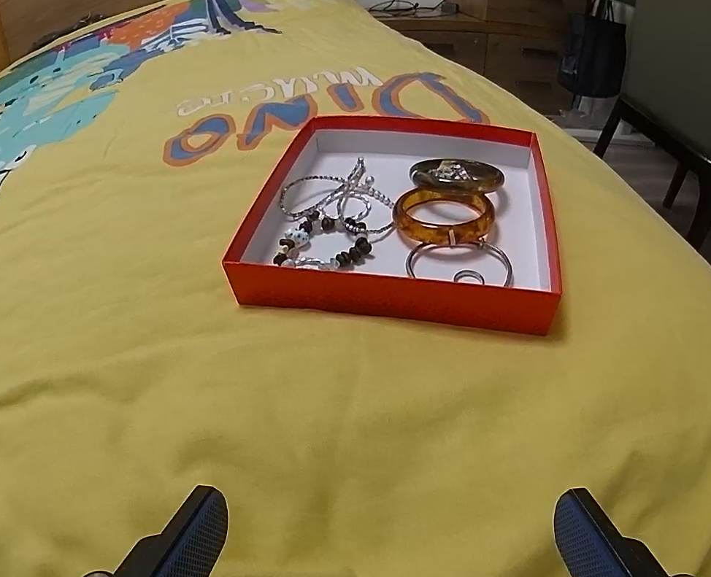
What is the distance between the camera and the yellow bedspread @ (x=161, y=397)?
23.5 centimetres
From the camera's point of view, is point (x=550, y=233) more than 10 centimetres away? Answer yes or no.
yes
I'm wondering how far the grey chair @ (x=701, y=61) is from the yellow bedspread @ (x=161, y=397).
102.5 centimetres
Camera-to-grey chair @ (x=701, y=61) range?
61.8 centimetres
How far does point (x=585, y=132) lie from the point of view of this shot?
165.2 centimetres
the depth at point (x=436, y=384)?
23.0 centimetres
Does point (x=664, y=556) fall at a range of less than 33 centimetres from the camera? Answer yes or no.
yes
